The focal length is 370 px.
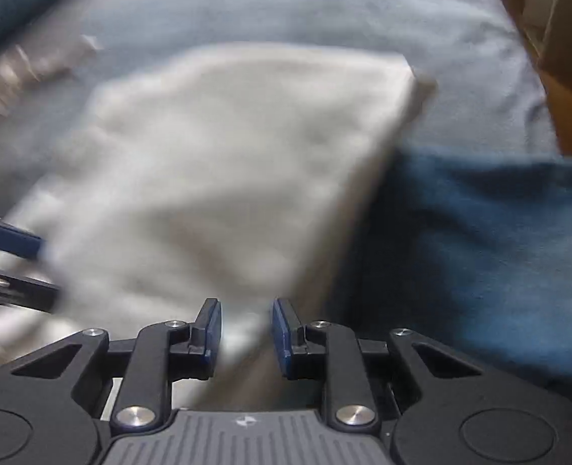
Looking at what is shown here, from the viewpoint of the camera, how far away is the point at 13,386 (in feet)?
0.187

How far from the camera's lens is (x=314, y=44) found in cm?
57.2

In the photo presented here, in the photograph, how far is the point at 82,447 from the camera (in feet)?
0.157

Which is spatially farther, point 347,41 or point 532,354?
point 347,41

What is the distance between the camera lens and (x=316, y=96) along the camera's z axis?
22.3 centimetres

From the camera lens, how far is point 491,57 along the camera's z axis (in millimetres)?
504

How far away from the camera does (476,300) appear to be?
0.717 ft

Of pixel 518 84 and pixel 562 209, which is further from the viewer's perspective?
pixel 518 84

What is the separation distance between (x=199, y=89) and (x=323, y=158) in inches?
4.36

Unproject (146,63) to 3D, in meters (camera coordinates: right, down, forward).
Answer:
(-0.268, -0.331, 0.655)

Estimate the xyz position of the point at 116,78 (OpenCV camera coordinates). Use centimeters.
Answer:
(-32.8, -30.3, 64.9)

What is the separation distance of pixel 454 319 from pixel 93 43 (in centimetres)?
95.7

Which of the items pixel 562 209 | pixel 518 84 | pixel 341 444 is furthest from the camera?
pixel 518 84

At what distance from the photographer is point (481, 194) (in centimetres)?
25.7

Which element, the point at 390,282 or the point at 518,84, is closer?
the point at 390,282

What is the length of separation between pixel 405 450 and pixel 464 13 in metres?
0.749

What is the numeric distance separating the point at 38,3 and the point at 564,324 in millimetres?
1562

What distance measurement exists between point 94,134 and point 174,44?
0.519 meters

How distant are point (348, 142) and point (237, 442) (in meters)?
0.173

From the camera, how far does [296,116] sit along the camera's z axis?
217mm

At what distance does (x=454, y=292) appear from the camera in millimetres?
227

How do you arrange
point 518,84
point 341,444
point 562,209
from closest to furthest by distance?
point 341,444
point 562,209
point 518,84

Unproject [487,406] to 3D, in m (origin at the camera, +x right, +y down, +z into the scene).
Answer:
(0.040, 0.034, 0.062)
